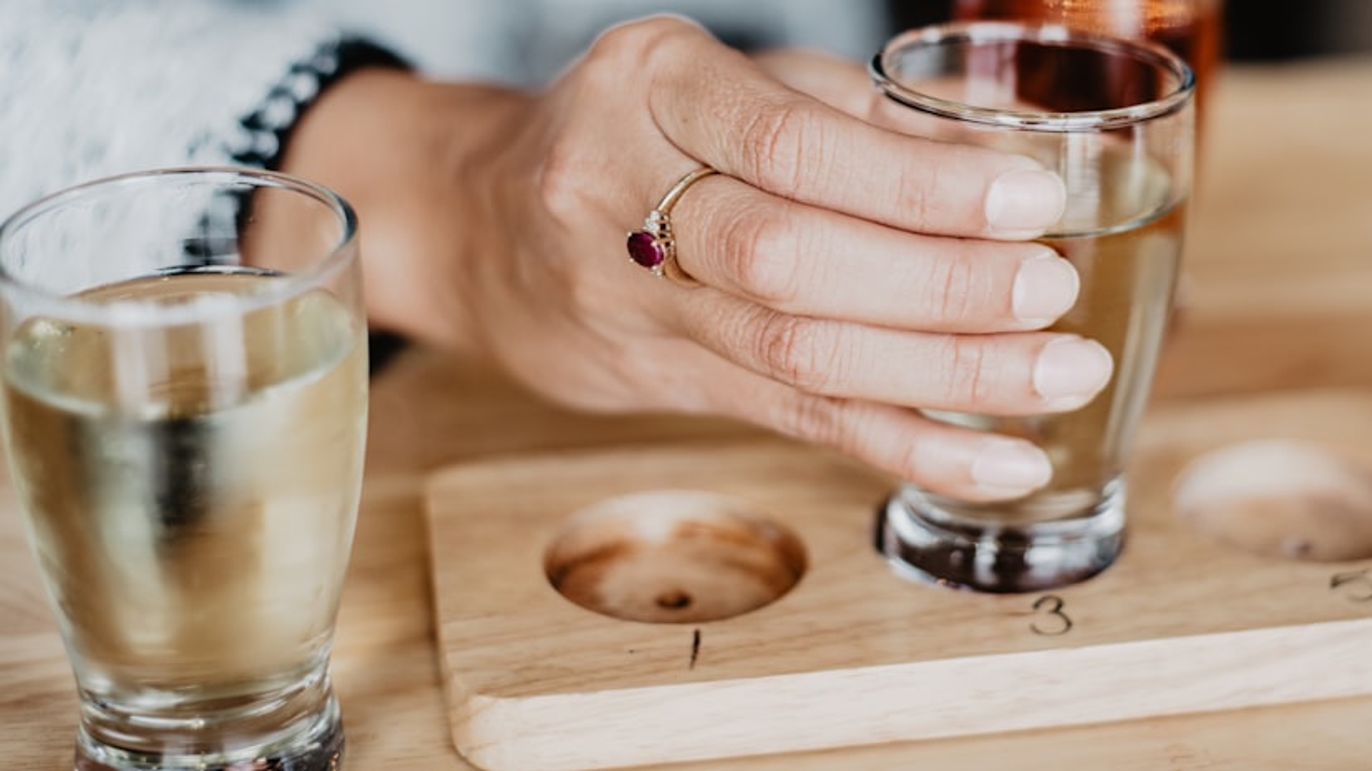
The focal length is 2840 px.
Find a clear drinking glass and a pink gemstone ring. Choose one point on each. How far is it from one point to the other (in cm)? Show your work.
Clear drinking glass: pixel (1107, 247), depth: about 47.3 cm
Pink gemstone ring: pixel (659, 232), depth: about 48.1 cm
Difference in the image plane: about 7.5 cm
Depth difference = 48.1 - 47.3 = 0.8 cm
Straight-line distance = sqrt(difference in the image plane^2 + depth difference^2) = sqrt(7.5^2 + 0.8^2) = 7.5 cm
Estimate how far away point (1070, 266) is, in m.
0.464
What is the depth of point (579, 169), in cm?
49.9
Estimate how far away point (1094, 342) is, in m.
0.473
